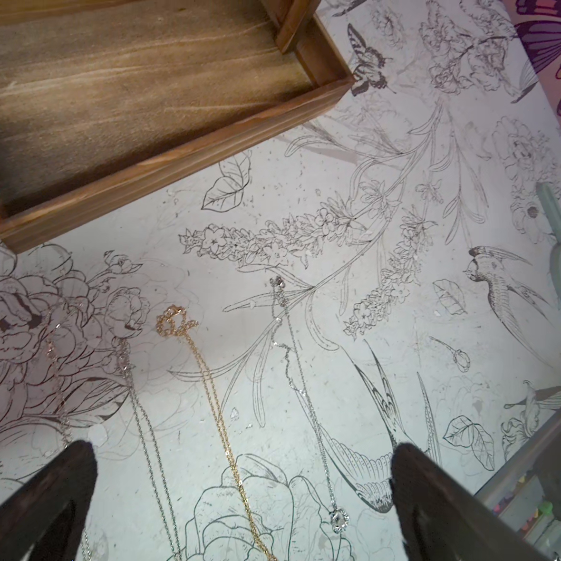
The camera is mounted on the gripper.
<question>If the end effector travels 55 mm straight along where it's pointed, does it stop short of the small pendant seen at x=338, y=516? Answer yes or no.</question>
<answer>Yes.</answer>
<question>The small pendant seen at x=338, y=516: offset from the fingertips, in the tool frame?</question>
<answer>Right: 6.9 cm, then down: 16.6 cm, then forward: 7.5 cm.</answer>
